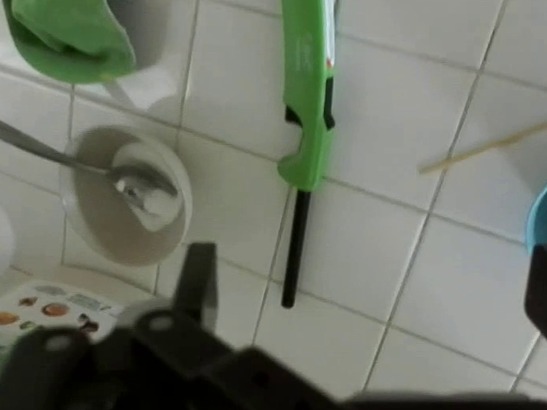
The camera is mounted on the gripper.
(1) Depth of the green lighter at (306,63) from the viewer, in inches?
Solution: 16.8 in
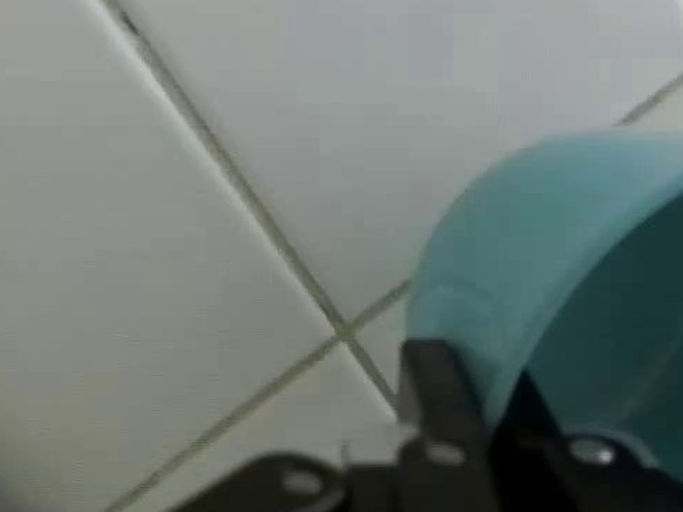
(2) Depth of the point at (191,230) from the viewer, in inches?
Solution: 8.8 in
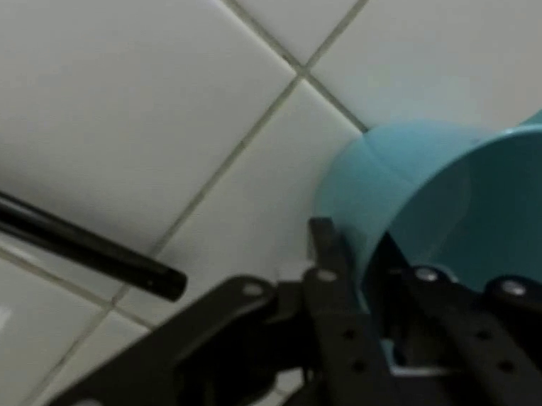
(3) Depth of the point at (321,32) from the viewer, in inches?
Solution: 7.1 in
